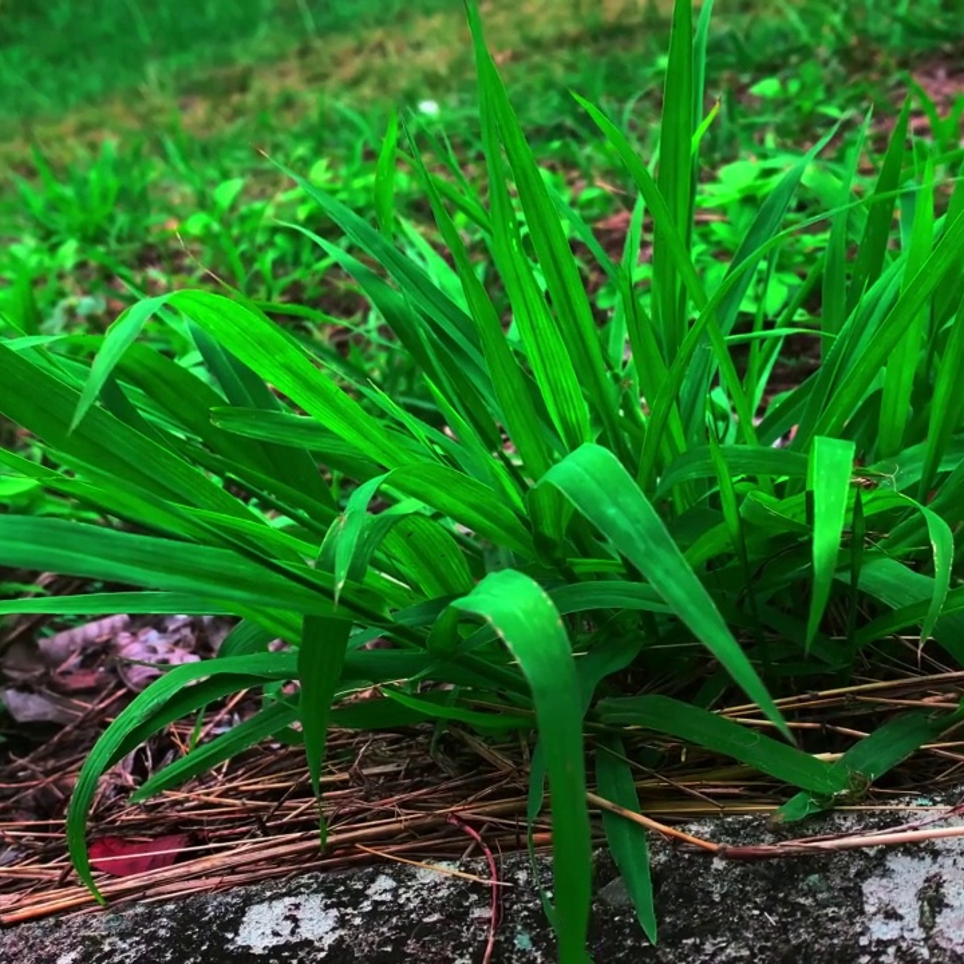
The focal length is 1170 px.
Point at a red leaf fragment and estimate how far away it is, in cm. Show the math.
Pixel: (134, 854)
Edge pixels: (90, 858), (188, 842)
Size in the image = sqrt((188 - 90)^2 + (858 - 842)^2) = 99 px
True size ≈ 4.3 cm
Distance from the camera = focal length * true size / size in the image = 1170 * 4.3 / 99 = 50.8 cm
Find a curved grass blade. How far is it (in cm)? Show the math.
Pixel: (656, 558)
Edge pixels: (571, 455), (790, 737)
Size in the image = sqrt((790 - 571)^2 + (737 - 455)^2) = 357 px
True size ≈ 9.9 cm
Distance from the camera = focal length * true size / size in the image = 1170 * 9.9 / 357 = 32.4 cm
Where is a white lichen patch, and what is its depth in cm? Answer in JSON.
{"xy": [947, 897], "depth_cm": 35.7}
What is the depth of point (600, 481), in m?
0.338
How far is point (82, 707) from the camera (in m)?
0.653
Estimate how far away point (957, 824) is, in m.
0.377
